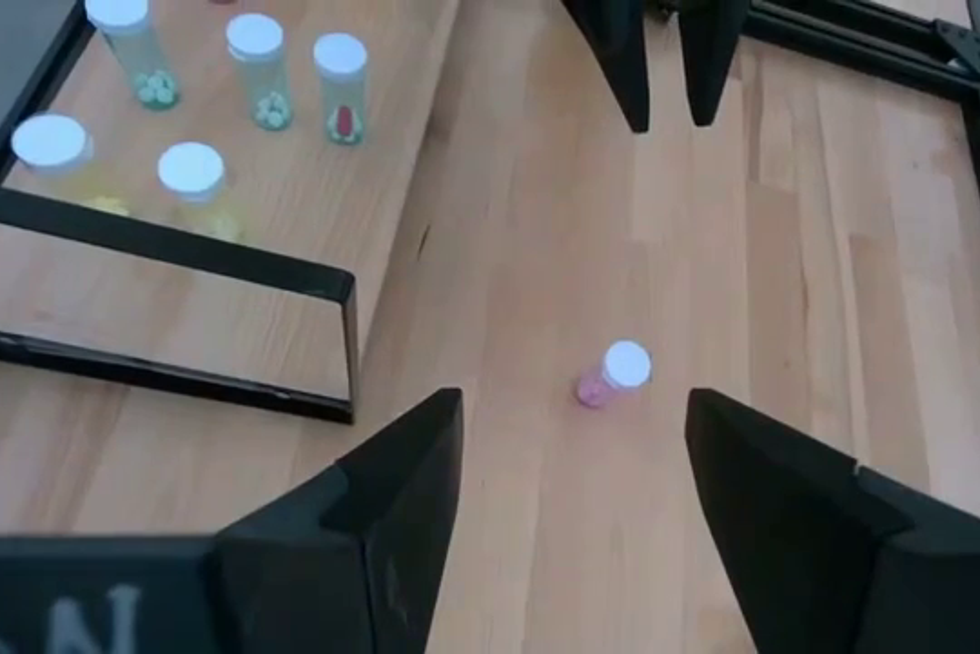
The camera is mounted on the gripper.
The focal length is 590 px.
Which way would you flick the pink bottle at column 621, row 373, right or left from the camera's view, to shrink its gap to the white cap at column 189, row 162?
left

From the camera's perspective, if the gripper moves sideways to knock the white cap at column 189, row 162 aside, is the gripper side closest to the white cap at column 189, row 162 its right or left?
left

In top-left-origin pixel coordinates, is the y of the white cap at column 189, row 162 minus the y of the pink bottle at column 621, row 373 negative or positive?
negative

